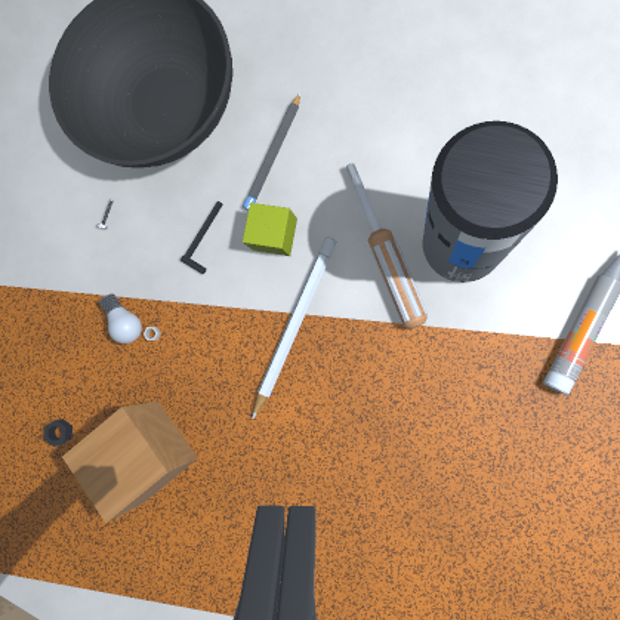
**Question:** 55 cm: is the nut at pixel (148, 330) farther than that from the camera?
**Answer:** No.

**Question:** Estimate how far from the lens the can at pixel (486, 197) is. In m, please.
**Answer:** About 0.229 m.

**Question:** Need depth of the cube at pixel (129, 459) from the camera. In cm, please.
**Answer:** Approximately 33.3 cm.

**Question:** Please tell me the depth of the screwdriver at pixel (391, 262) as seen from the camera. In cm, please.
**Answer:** Roughly 35.0 cm.

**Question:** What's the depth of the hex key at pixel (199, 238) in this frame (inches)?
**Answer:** I'd say 15.3 in.

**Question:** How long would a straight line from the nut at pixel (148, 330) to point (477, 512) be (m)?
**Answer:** I'd say 0.253 m.

